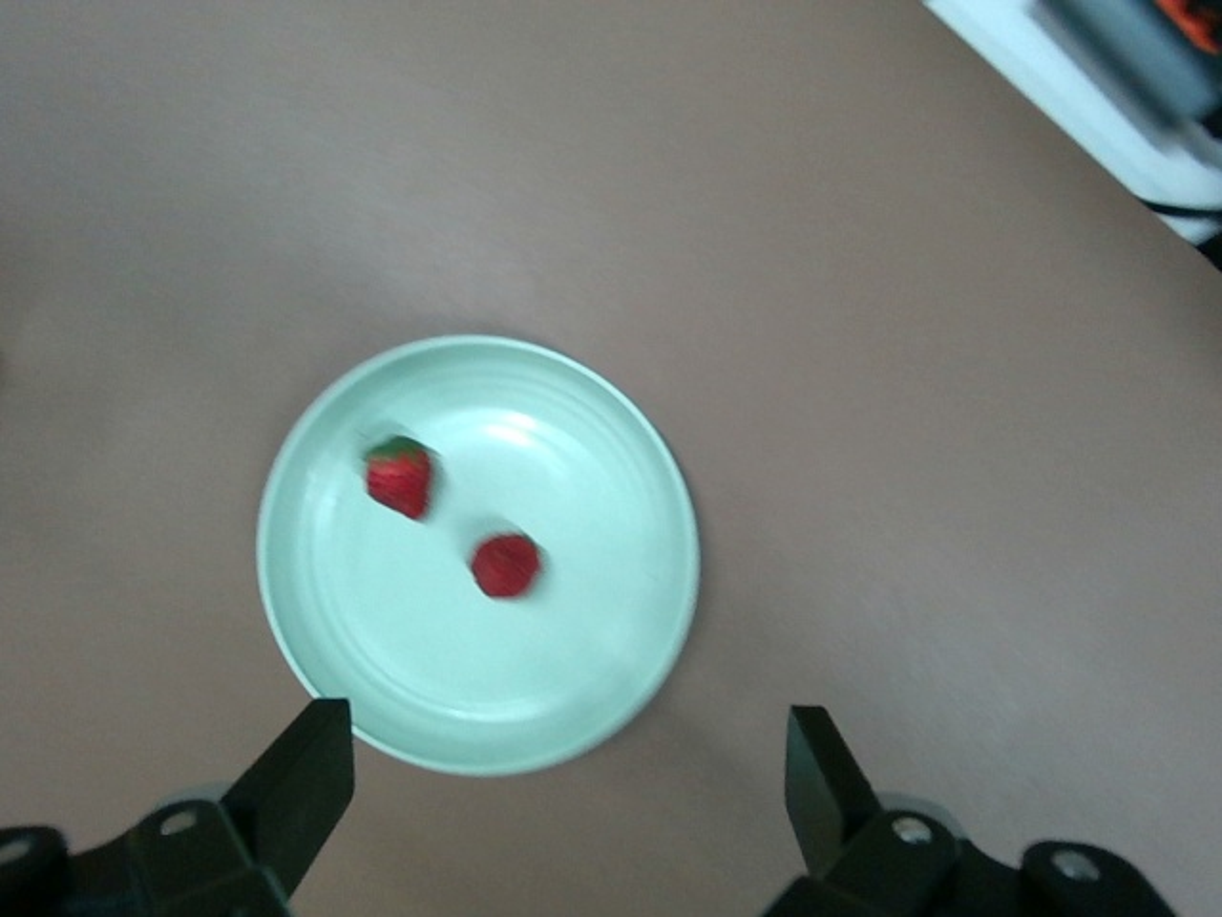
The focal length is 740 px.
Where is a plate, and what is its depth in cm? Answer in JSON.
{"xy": [461, 679], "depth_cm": 35.5}
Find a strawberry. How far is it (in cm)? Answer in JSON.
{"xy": [396, 467], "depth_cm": 32.7}
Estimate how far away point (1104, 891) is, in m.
0.091
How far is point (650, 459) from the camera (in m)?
0.337
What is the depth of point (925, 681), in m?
0.359
